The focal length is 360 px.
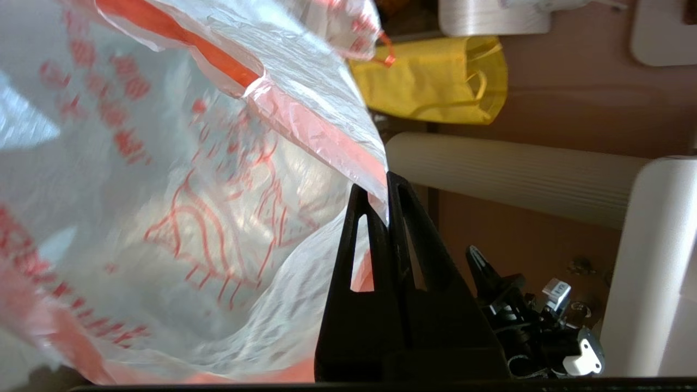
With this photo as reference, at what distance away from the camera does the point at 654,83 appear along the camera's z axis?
0.812 meters

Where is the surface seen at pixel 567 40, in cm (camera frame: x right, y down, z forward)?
(56.8, -40.9, 90.5)

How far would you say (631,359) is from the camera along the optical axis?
57.4cm

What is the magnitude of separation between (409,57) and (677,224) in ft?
2.000

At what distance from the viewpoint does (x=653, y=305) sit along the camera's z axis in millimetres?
530

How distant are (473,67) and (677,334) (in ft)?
2.042

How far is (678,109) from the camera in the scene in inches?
31.48

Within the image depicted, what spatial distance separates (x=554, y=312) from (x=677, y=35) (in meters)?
0.734

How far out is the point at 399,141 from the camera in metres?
1.031

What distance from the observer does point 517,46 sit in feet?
3.250

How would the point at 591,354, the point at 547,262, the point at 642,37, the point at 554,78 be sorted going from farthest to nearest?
the point at 547,262 → the point at 554,78 → the point at 642,37 → the point at 591,354

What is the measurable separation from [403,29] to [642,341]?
817 millimetres

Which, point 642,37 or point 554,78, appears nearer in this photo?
point 642,37

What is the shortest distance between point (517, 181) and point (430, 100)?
0.937 feet

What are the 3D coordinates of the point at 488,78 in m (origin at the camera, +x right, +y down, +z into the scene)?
(0.350, -0.300, 0.876)

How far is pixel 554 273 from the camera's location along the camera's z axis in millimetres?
1136

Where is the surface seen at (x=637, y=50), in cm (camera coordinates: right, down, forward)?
(67.2, -34.4, 81.1)

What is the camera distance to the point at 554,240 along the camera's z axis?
111.2 centimetres

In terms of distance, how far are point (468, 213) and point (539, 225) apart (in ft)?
0.836

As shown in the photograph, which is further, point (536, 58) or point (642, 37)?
point (536, 58)

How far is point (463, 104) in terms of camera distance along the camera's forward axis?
0.862 m

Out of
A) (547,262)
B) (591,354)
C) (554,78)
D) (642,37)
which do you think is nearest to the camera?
(591,354)
